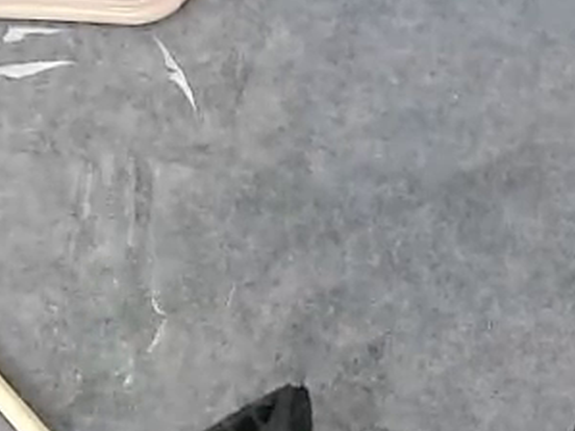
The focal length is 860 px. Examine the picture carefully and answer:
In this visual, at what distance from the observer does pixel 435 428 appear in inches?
8.70

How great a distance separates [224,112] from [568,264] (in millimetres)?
100

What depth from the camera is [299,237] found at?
0.755ft

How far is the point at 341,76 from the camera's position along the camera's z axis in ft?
0.772

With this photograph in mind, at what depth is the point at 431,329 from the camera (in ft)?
0.737

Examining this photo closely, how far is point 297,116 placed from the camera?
0.235 metres

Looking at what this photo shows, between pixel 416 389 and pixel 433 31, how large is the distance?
0.096 meters

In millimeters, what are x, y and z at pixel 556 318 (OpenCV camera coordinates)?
(71, 27, 223)

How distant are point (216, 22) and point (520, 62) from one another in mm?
82

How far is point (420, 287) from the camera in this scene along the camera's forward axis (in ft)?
0.742

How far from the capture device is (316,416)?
22.4cm

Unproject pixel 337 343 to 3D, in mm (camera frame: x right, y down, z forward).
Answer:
(13, 34, 226)

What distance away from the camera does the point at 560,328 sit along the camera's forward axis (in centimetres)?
22.2

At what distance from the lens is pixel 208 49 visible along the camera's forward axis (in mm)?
239

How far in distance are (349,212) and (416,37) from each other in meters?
0.051

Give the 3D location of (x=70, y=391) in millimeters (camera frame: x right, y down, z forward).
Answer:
(-56, 46, 229)

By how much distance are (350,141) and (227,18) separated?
0.047 meters

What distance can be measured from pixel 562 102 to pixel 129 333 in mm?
130
